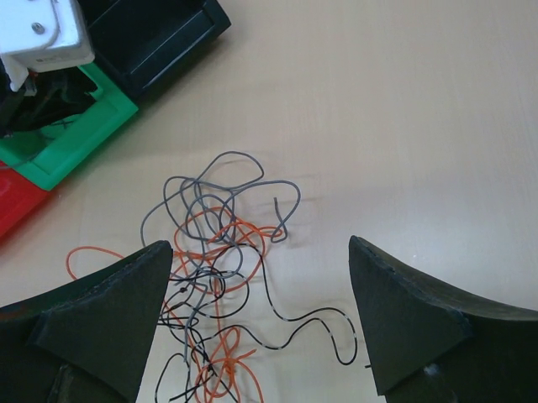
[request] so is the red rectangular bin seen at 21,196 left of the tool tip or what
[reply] yes
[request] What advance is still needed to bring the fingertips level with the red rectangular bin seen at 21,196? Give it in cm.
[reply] 12.4
